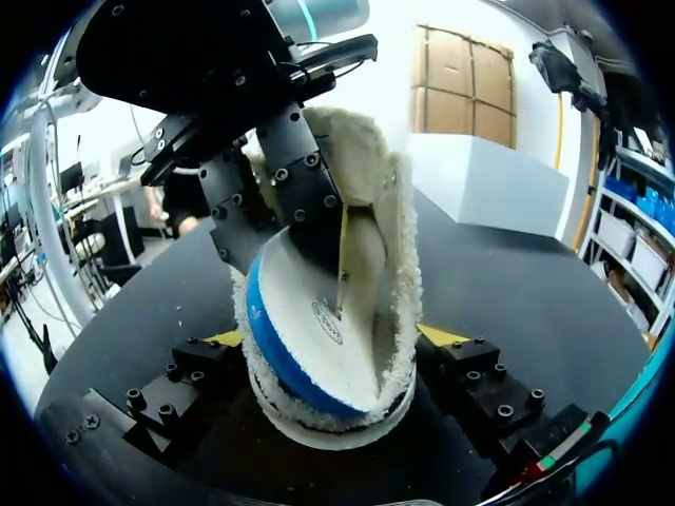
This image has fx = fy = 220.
(1) How far is the spot at (461, 357) from me, looking through this camera? Measure in cm.
Solution: Around 6.5 cm.
(2) how far the spot at (244, 82) from the spot at (425, 118)
Measure in cm.
Solution: Around 143.4 cm.
(3) The spot at (171, 346) vs the spot at (470, 272): is the first one nearer the camera? Return a boolean.
Solution: True
(4) What is the Euclidean distance between the spot at (470, 272) and the spot at (493, 175)? Measure in cm.
Solution: Around 19.7 cm.
(5) Which has the larger distance to the camera, the spot at (430, 270) or the spot at (493, 175)?
Solution: The spot at (493, 175).
(6) what is distance of the spot at (244, 82) to the camera
Measure in cm.
Solution: Around 6.3 cm.
(7) Find the distance between the spot at (171, 346) and the spot at (461, 357). Measure in cm.
Solution: Around 15.7 cm.
